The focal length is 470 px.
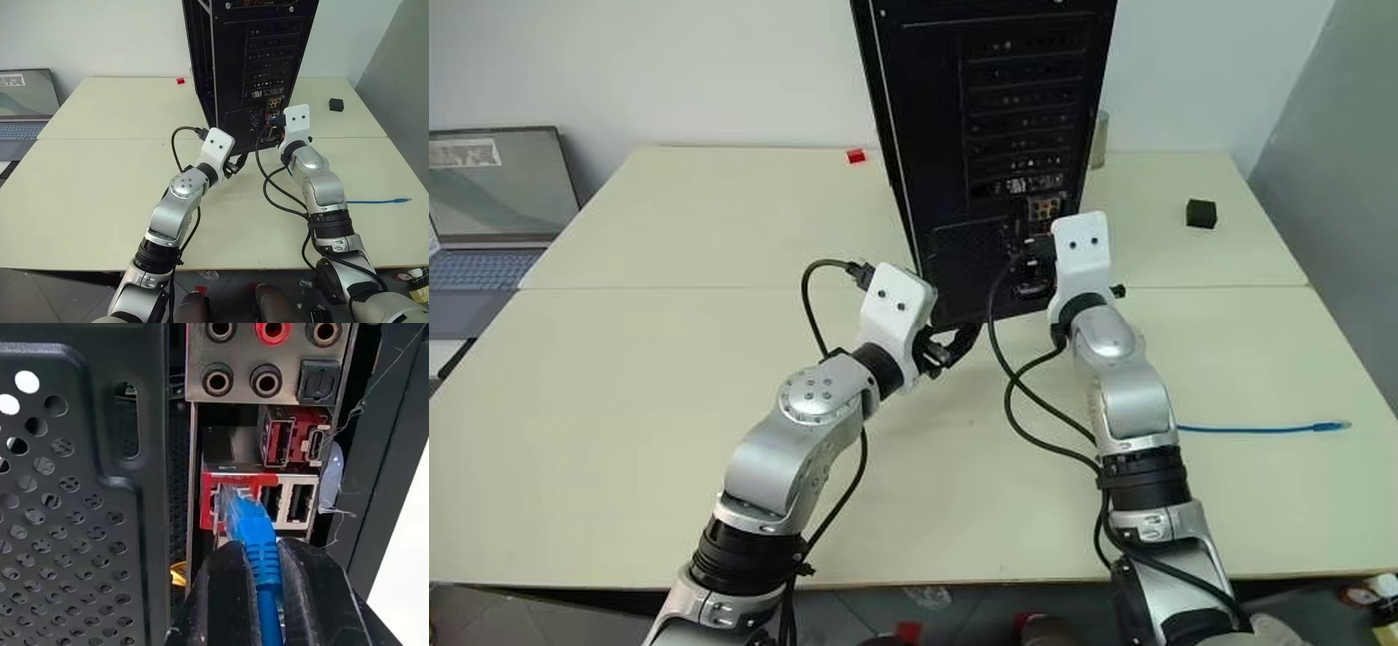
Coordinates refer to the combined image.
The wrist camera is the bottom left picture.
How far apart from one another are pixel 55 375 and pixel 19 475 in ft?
0.095

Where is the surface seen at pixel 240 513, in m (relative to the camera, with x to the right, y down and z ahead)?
(0.006, 0.007, 0.113)

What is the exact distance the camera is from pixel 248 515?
0.112 m

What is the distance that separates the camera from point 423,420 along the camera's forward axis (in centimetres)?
12.4

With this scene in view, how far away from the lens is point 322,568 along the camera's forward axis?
7.5 centimetres

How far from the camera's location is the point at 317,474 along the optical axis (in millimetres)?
132

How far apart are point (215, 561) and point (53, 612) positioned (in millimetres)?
88

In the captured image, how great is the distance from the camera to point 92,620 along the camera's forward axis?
153 millimetres

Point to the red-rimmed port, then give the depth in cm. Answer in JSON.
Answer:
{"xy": [208, 506], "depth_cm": 13.4}

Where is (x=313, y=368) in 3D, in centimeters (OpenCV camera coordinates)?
(2.4, -2.7, 11.3)

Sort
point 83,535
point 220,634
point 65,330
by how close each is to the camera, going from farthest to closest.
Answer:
point 83,535, point 65,330, point 220,634

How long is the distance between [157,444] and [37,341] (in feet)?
0.117

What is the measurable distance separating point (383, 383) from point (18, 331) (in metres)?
0.086

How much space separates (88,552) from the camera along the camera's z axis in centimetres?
13.5

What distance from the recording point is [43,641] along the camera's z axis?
0.155 meters

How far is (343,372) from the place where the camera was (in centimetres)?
11.6

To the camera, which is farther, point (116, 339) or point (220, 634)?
point (116, 339)

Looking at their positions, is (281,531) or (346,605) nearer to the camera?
(346,605)
